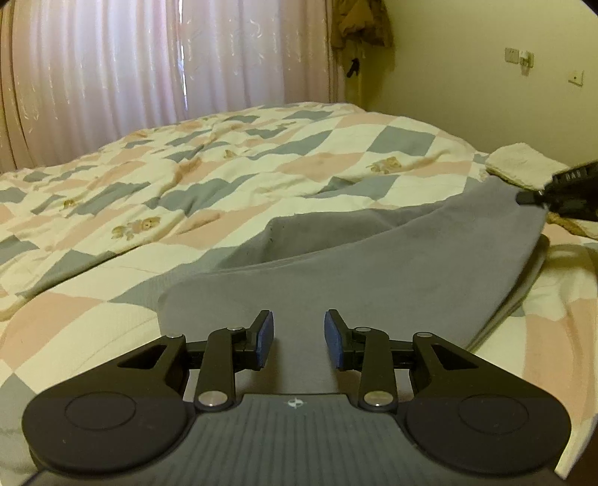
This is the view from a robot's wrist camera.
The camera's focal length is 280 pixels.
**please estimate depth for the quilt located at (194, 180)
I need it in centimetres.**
51.0 cm

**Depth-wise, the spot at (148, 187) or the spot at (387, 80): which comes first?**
The spot at (148, 187)

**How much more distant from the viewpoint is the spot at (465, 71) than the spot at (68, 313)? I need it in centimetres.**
97.0 cm

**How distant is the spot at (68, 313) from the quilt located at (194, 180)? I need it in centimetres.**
36.4 cm

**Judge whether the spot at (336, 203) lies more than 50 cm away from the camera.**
No

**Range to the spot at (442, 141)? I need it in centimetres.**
61.3 cm

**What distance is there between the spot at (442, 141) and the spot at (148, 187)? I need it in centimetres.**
69.7 cm

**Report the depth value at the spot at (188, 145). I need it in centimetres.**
72.0 cm

